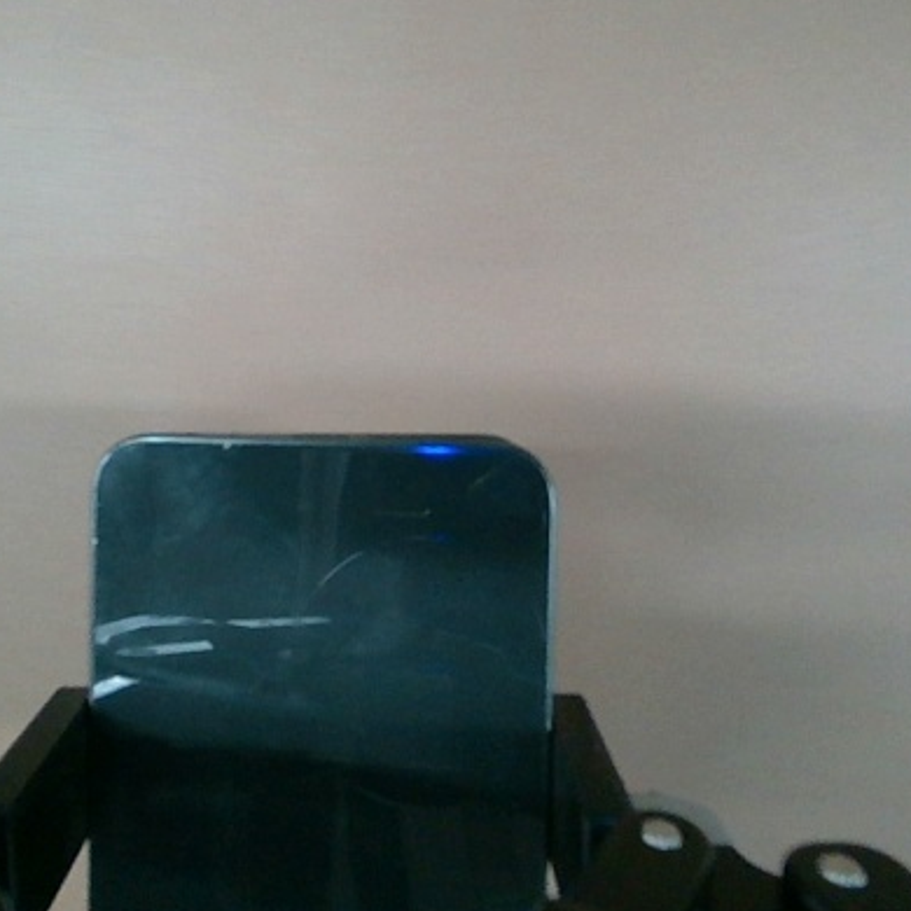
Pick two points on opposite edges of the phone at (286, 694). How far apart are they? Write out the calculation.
Physical span ≈ 7.5 cm
Edge pixels: (91, 693), (549, 697)
Apparent span = √((549 − 91)² + (697 − 693)²) = 458 px
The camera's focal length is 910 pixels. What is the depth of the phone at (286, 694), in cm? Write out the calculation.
Distance = focal length × physical span / apparent span = 910 × 7.5 / 458 = 14.9 cm
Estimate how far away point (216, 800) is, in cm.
14.8
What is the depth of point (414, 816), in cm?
14.7
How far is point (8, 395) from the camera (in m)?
0.236
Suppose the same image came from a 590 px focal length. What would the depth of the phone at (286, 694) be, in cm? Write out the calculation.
Distance = focal length × physical span / apparent span = 590 × 7.5 / 458 = 9.7 cm
